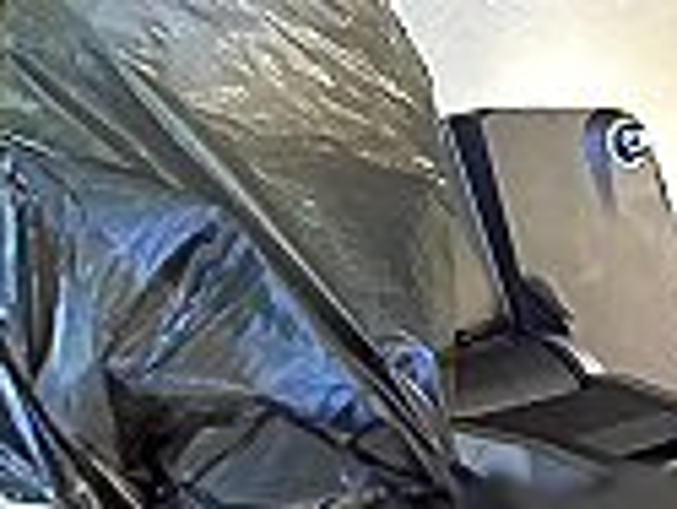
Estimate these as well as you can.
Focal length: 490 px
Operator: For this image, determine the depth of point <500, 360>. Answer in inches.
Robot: 15.9
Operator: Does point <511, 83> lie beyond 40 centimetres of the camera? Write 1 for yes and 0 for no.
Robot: 1
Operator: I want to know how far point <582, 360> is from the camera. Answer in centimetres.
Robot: 41.1
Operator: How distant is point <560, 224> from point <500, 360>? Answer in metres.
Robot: 0.209
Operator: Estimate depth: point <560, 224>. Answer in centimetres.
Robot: 53.7
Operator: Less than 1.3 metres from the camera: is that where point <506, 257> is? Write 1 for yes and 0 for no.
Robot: 1
